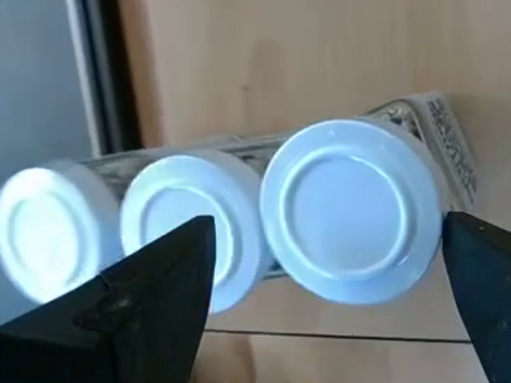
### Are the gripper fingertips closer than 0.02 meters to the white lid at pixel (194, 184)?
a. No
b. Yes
a. No

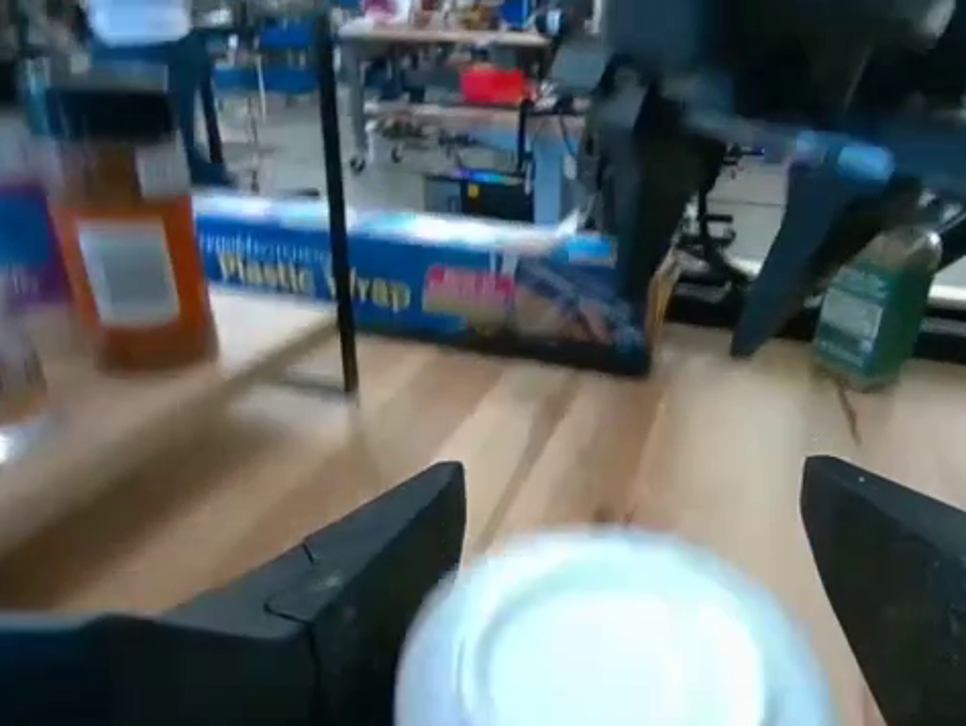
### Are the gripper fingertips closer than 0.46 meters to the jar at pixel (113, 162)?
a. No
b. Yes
b. Yes

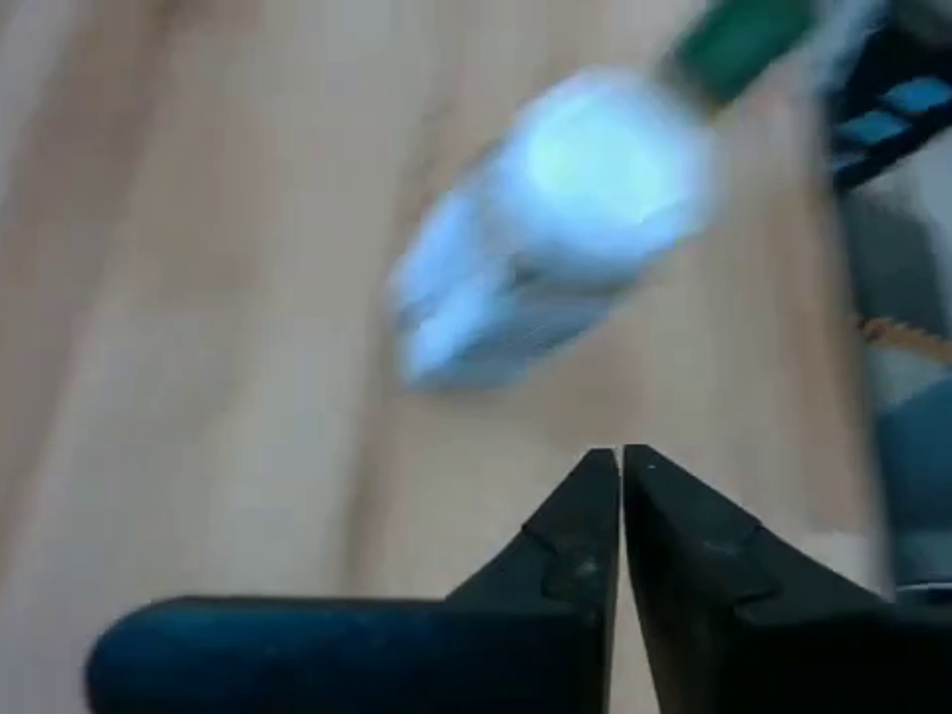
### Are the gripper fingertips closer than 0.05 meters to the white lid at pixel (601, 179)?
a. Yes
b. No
b. No

